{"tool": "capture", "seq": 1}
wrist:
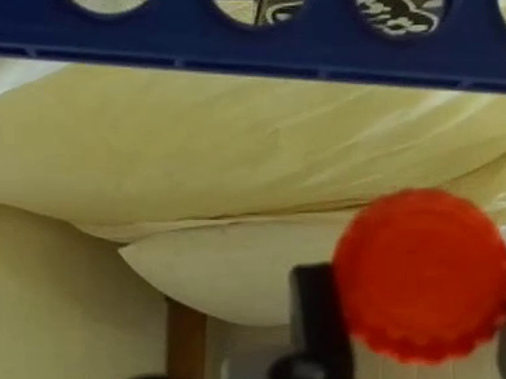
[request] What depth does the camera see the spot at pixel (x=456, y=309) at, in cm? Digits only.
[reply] 15.6
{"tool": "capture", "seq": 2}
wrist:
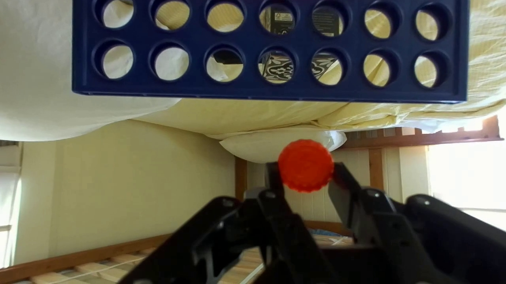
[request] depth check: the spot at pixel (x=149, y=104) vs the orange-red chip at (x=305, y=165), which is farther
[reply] spot at pixel (x=149, y=104)
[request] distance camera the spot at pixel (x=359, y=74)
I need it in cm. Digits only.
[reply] 20.4
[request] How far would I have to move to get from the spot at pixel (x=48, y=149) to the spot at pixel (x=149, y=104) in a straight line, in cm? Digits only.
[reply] 98.1
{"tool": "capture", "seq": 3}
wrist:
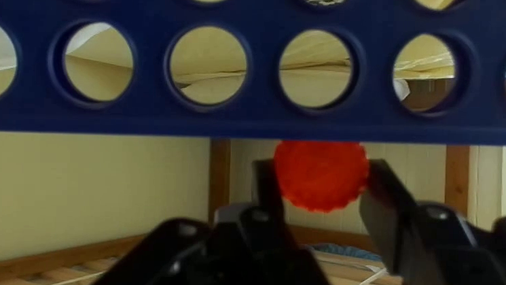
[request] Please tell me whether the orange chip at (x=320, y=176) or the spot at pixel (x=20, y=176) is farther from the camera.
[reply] spot at pixel (x=20, y=176)
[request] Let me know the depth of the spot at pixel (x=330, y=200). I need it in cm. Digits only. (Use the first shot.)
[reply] 146.9
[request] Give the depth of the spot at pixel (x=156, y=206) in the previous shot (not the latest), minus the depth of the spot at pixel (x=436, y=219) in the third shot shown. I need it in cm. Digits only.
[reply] 151.4
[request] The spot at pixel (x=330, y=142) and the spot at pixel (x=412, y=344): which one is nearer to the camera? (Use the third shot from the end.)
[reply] spot at pixel (x=412, y=344)
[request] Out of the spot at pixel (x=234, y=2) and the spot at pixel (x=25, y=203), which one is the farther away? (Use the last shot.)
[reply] spot at pixel (x=25, y=203)
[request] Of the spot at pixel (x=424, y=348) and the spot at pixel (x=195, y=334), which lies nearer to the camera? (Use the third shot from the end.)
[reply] spot at pixel (x=424, y=348)
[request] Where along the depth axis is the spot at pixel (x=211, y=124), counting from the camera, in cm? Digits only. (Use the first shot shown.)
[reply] 115.2
